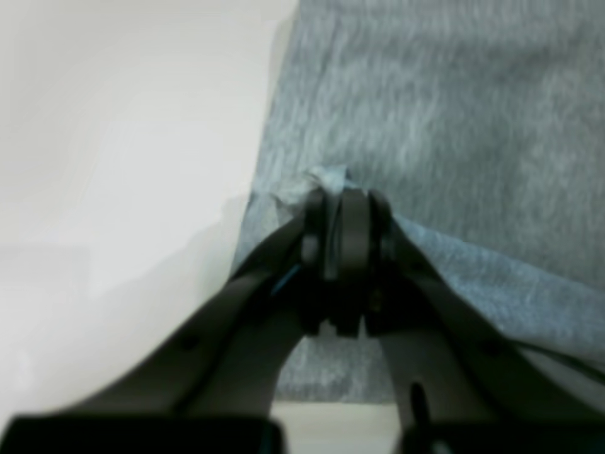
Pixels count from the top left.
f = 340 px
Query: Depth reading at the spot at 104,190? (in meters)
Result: Approximately 0.161 meters.
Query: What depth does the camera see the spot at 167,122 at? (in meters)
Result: Roughly 0.165 meters from the viewpoint.
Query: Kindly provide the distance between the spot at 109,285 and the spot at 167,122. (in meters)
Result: ~0.076 meters
